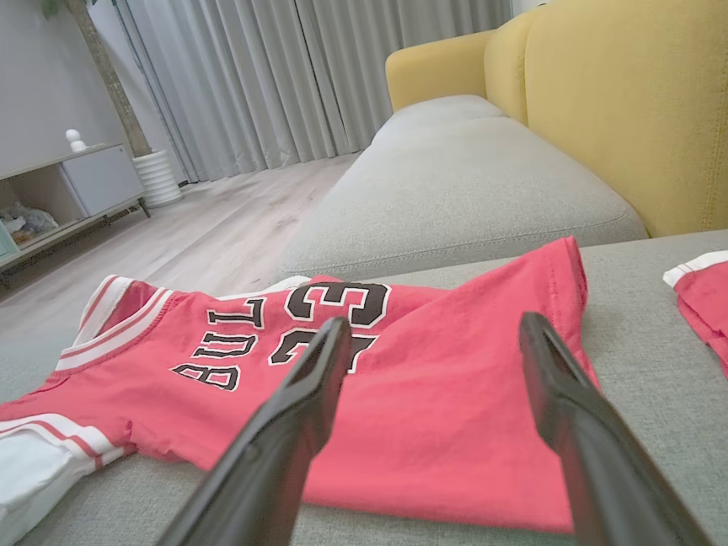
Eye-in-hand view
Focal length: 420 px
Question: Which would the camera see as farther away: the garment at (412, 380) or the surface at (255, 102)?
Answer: surface at (255, 102)

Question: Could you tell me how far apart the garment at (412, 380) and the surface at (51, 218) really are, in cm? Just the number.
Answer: 294.6

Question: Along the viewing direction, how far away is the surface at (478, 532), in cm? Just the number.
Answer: 15.9

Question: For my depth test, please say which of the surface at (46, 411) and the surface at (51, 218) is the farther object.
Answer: surface at (51, 218)

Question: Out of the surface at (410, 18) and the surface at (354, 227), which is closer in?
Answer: surface at (354, 227)

